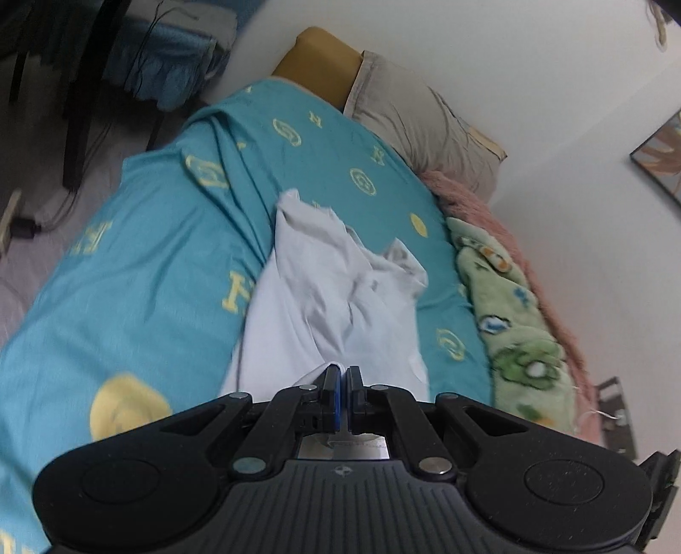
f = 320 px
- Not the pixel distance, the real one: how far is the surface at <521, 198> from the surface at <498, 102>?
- about 43.3 centimeters
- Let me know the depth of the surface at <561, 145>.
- about 106.2 centimeters
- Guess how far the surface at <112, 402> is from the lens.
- about 17.9 centimeters
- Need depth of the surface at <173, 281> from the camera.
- about 27.0 centimeters
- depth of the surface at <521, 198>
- about 119.0 centimeters
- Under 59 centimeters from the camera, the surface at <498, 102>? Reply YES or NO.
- NO
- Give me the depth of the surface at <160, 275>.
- about 26.3 centimeters
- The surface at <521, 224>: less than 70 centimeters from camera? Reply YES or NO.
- NO
